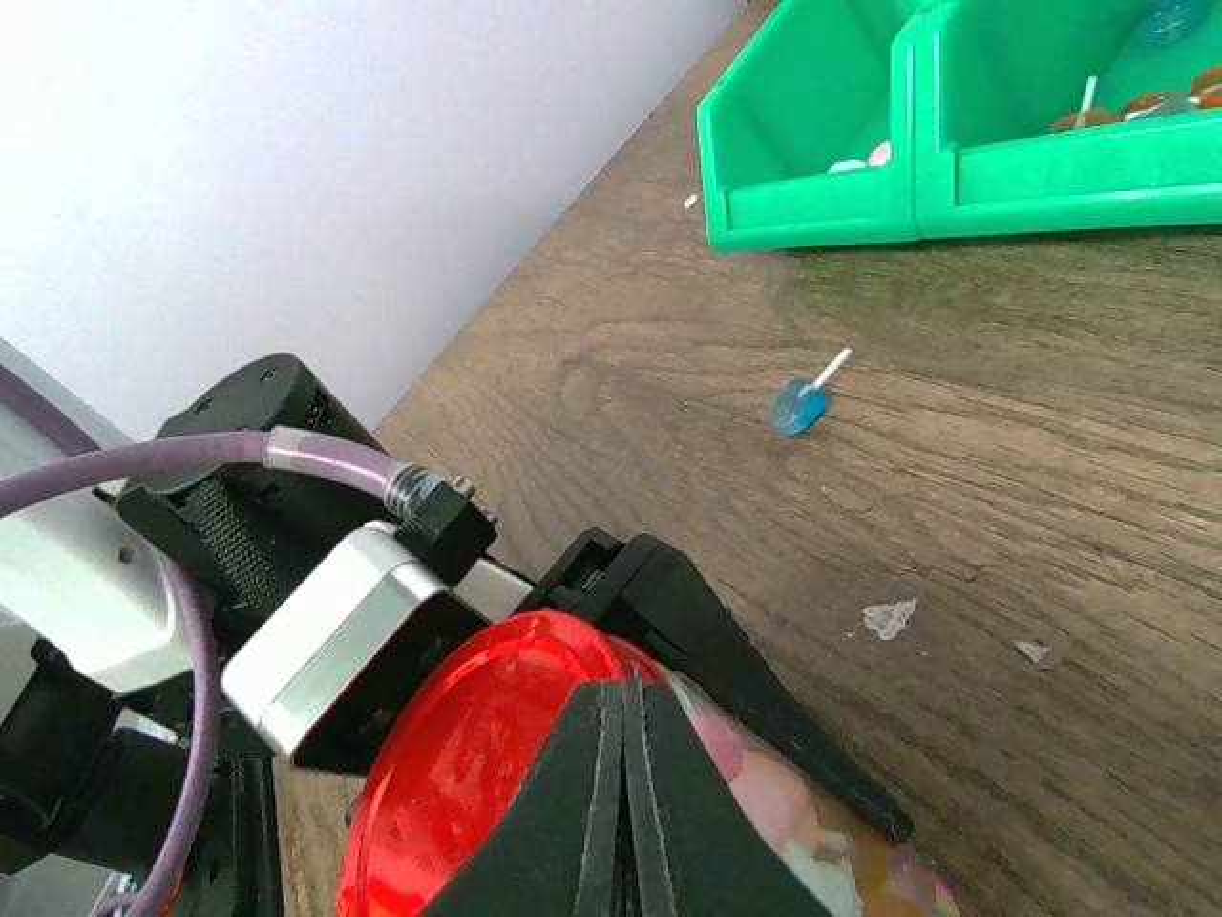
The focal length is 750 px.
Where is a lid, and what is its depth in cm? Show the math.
Position in the image: (480, 767)
Edges: (340, 872), (595, 631)
Span in the image = sqrt((595 - 340)^2 + (872 - 631)^2) = 351 px
Real span ≈ 5.9 cm
Depth = focal length * real span / span in the image = 750 * 5.9 / 351 = 12.6 cm
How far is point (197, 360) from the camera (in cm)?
60.9
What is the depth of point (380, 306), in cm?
66.2
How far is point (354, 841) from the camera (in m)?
0.123
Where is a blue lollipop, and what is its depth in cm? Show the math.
Position in the image: (797, 405)
Edges: (775, 428), (851, 352)
Span in the image = sqrt((851 - 775)^2 + (428 - 352)^2) = 107 px
Real span ≈ 4.1 cm
Depth = focal length * real span / span in the image = 750 * 4.1 / 107 = 28.7 cm
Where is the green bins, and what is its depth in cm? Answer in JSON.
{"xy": [898, 134], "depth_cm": 26.3}
